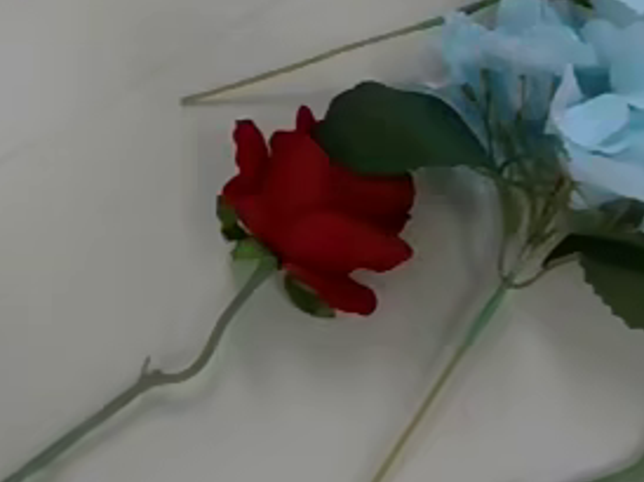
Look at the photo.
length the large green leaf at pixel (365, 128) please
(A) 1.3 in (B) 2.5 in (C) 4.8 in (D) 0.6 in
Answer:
B
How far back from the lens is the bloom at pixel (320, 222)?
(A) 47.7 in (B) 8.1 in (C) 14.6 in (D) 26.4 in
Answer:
C
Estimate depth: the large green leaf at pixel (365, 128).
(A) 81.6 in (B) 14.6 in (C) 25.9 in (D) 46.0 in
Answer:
B
